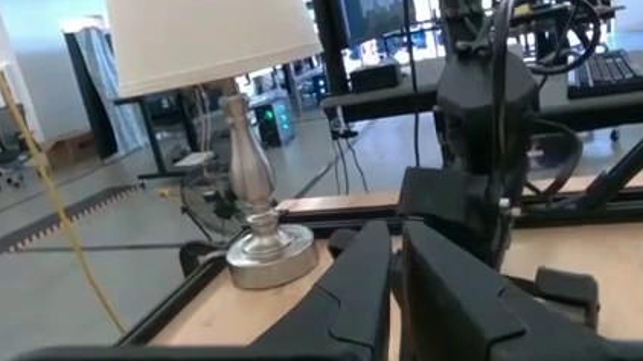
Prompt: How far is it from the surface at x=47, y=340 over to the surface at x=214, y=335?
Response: 8.0 feet.

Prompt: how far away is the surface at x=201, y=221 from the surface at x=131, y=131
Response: 11.8 feet.

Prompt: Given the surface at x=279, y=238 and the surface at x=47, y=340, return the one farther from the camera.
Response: The surface at x=47, y=340.

